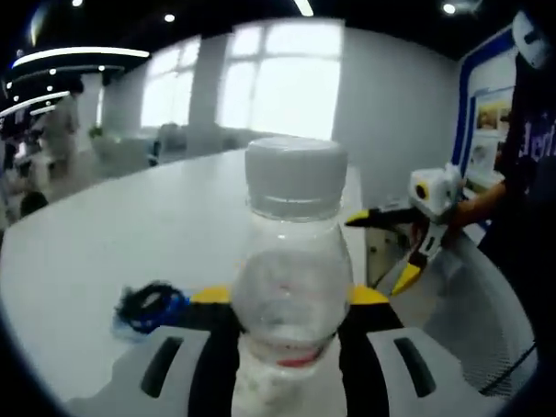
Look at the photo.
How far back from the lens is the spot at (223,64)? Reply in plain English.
It's roughly 2.36 metres from the lens.
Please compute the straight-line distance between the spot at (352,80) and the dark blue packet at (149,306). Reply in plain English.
Roughly 2.62 metres in a straight line.
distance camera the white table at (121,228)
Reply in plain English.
It's roughly 0.43 metres from the lens.
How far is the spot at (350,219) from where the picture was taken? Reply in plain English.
Close to 0.32 metres.
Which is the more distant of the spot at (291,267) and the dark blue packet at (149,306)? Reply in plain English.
Looks like the dark blue packet at (149,306).
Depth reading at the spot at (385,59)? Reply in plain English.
Depth: 1.59 metres.
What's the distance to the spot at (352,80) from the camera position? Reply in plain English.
The depth is 1.88 metres.
